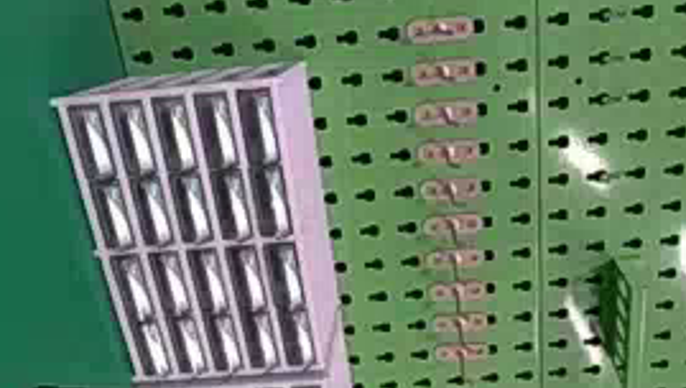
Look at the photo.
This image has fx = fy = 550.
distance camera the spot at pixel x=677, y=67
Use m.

0.613 metres.

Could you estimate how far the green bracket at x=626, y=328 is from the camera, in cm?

Roughly 67.3 centimetres from the viewpoint.

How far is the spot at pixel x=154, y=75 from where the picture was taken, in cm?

68.7 centimetres from the camera.

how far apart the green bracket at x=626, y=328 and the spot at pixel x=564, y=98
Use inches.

I get 12.0 inches.

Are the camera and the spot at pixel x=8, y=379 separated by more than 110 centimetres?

no

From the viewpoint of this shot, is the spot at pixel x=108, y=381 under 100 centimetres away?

yes

